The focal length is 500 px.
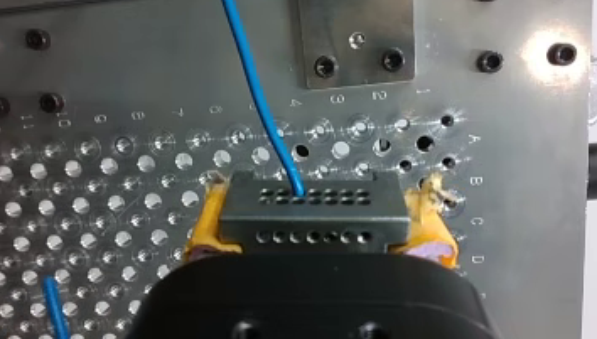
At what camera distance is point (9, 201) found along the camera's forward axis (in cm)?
28.1

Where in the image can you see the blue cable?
(252, 73)

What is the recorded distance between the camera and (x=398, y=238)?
11.5cm

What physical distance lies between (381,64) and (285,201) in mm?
127

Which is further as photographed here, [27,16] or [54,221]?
[54,221]

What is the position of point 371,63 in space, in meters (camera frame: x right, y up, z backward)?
(0.033, 0.048, -0.230)

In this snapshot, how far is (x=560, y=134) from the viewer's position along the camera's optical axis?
23.0 cm

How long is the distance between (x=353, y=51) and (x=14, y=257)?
22.0 cm

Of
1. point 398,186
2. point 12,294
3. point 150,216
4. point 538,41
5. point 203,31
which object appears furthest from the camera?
point 12,294

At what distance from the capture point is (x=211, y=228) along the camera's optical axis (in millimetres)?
122

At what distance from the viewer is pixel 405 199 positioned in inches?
5.15

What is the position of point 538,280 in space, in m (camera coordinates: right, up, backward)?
(0.119, -0.055, -0.247)

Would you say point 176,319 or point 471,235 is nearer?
point 176,319

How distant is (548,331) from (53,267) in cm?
26.7

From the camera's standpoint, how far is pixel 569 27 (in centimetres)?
21.9

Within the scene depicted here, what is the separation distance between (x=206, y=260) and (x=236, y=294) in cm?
1.2

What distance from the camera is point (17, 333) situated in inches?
11.87

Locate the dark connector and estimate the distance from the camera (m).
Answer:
(307, 213), 0.116 m

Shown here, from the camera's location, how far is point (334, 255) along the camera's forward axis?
9.0 centimetres
